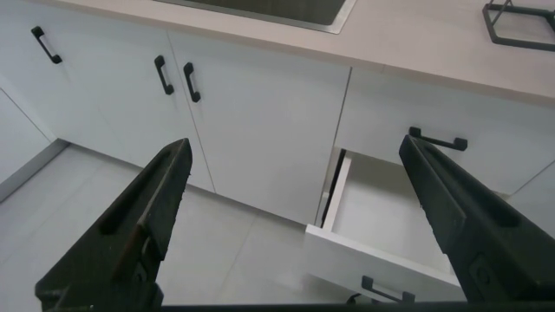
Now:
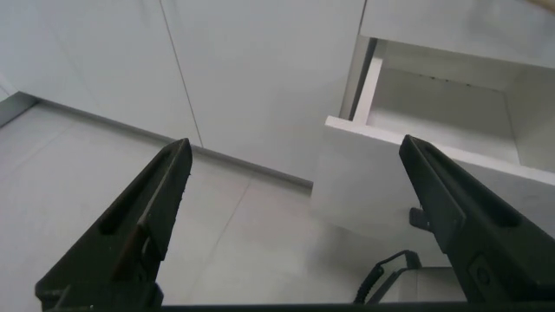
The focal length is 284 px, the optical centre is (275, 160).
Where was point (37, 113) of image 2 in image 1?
[71, 154]
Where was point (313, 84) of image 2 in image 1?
[303, 170]
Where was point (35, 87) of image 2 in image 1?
[73, 136]
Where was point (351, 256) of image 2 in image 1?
[333, 284]
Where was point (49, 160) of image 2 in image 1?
[87, 199]
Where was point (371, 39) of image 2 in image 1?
[342, 149]
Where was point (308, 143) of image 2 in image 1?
[299, 202]
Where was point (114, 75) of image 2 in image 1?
[145, 140]
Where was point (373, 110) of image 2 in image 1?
[348, 183]
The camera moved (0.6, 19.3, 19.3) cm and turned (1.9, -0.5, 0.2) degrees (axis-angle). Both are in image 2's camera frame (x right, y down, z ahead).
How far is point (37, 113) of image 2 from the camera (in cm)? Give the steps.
In image 1: (71, 154)
Lens distortion: small
Corrected for the turn = (71, 154) rotated by (-1.9, 0.5, -0.2) degrees = (75, 164)
Disparity in y = 164 - 113 = 51 px
Pixels from centre = 164 - 160 = 4 px
Depth = (focal length · move down - pixels from centre · move ahead) / disparity = (284 · 19.3 - 4 · 19.3) / 51 = (5481.2 - 77.2) / 51 = 5404 / 51 = 106.0 cm
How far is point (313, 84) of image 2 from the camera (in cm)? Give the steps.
In image 1: (303, 170)
Lens distortion: small
Corrected for the turn = (303, 170) rotated by (-1.9, 0.5, -0.2) degrees = (306, 179)
Disparity in y = 179 - 84 = 95 px
Pixels from centre = 179 - 160 = 19 px
Depth = (focal length · move down - pixels from centre · move ahead) / disparity = (284 · 19.3 - 19 · 19.3) / 95 = (5481.2 - 366.7) / 95 = 5114.5 / 95 = 53.8 cm
